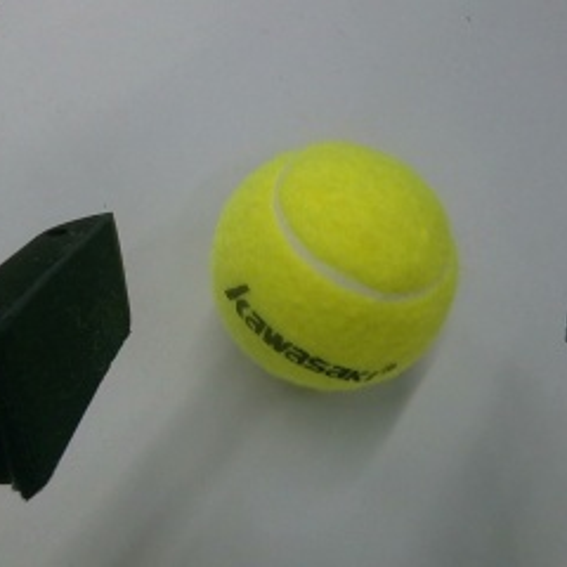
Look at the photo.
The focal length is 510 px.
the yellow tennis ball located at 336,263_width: 0.06 metres
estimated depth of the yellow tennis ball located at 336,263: 0.11 metres
